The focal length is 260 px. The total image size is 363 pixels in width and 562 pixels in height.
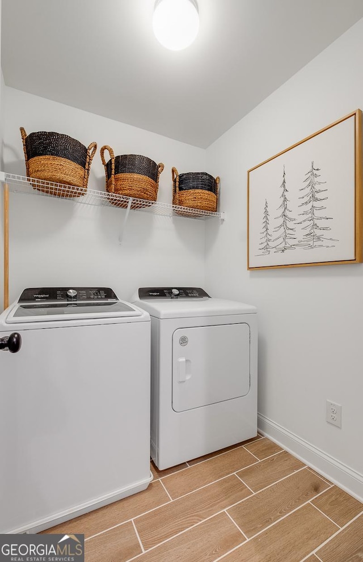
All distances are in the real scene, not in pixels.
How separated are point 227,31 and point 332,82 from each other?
0.63m

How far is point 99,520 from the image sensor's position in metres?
1.16

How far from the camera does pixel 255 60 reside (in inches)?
61.3

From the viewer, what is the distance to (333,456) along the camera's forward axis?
1396mm

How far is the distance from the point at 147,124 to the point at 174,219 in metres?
0.81

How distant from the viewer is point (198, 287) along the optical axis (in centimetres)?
240

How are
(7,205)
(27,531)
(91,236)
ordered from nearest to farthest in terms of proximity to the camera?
(27,531)
(7,205)
(91,236)

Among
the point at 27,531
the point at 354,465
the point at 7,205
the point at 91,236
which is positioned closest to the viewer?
the point at 27,531

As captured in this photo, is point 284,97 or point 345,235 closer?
point 345,235

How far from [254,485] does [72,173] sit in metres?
2.05

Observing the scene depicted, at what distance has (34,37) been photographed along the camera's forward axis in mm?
1413

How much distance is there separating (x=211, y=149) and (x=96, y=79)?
1.16 metres

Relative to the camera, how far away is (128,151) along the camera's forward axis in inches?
85.9

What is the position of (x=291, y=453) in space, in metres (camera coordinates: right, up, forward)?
(0.69, -1.08, 1.62)

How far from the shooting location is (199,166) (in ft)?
8.39

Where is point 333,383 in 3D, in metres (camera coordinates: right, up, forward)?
(0.83, -0.56, 1.41)

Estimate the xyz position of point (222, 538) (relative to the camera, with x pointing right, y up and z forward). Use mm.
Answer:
(173, -1080, 1086)

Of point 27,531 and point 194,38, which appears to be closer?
point 27,531

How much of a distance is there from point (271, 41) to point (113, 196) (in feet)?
4.27

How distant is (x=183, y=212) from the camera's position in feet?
7.43

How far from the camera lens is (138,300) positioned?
6.06 ft

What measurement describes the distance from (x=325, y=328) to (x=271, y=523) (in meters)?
0.96
